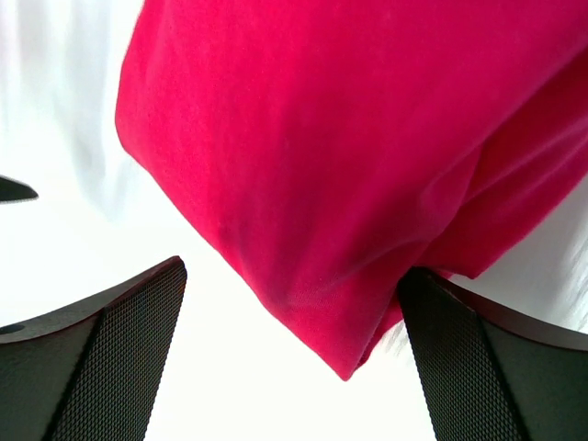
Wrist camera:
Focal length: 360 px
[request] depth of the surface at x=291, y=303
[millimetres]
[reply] 131 millimetres
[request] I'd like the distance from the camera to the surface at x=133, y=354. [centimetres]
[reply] 10.1 centimetres
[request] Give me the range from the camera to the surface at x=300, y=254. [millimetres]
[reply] 123 millimetres
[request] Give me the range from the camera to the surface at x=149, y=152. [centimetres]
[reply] 15.4 centimetres
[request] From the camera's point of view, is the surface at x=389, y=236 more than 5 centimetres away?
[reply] yes
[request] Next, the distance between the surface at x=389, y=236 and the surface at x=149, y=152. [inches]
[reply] 4.2 inches
